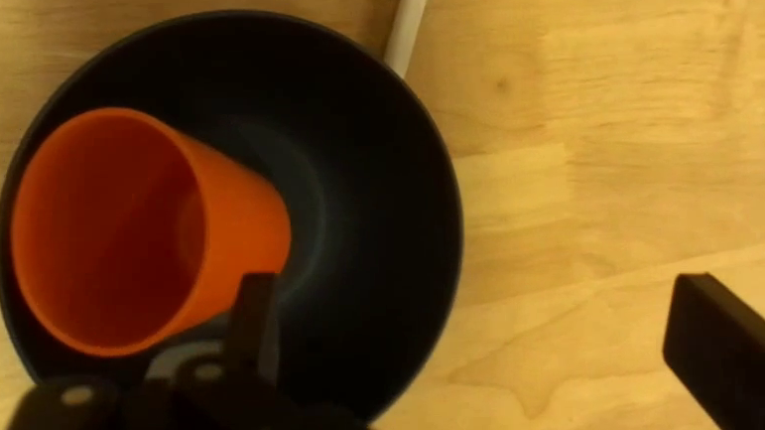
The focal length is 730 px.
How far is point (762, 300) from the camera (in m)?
0.440
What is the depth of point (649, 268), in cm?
40.9
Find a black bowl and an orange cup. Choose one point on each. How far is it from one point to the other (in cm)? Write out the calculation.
Black bowl: at (265, 84), depth: about 30.3 cm
Orange cup: at (151, 218), depth: about 30.9 cm
Offset in the image plane: about 7.4 cm
Depth offset = 30.9 - 30.3 = 0.6 cm
Distance = sqrt(offset in the image plane^2 + depth offset^2) = sqrt(7.4^2 + 0.6^2) = 7.4 cm
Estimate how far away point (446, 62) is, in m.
0.348
